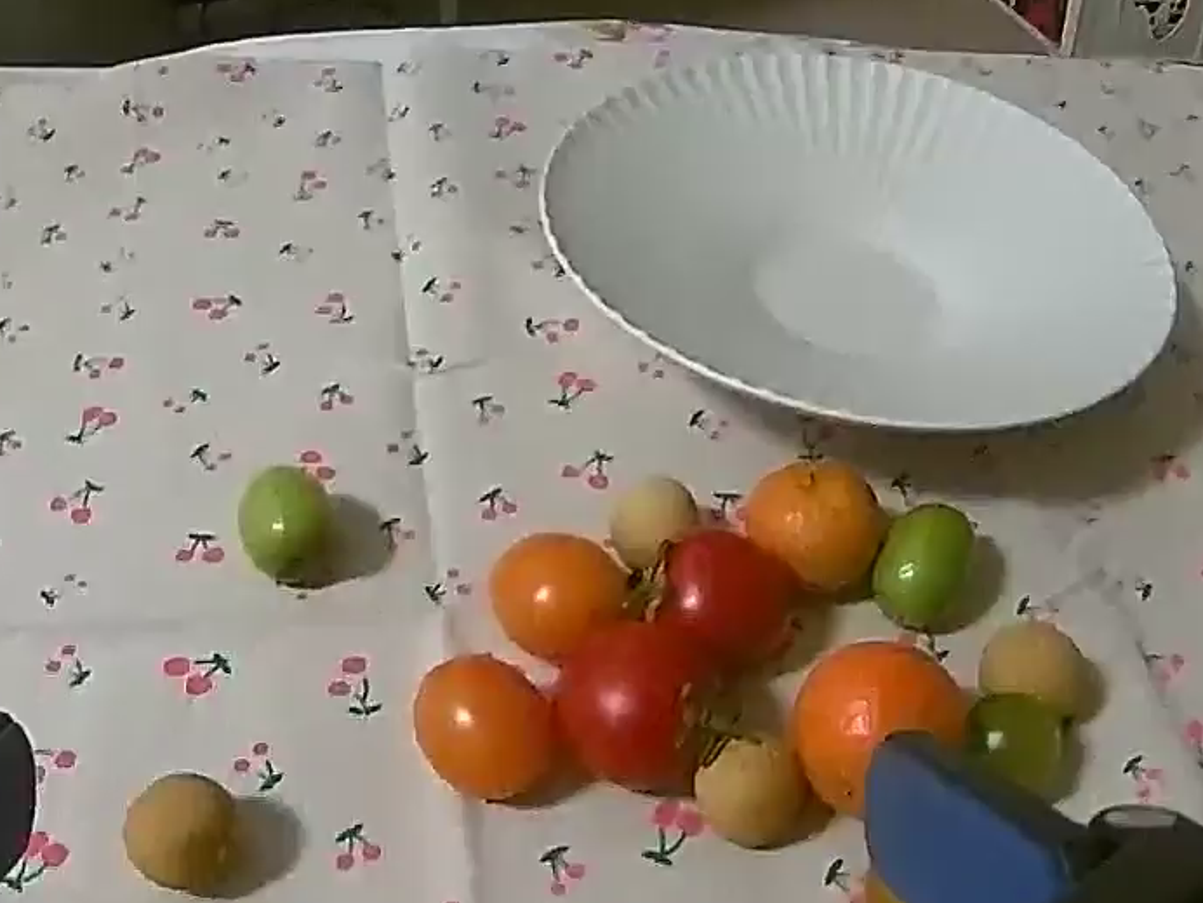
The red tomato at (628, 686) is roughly 3.3 centimeters across.
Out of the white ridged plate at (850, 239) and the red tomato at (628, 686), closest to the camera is the red tomato.
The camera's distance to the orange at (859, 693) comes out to 27.5 centimeters.
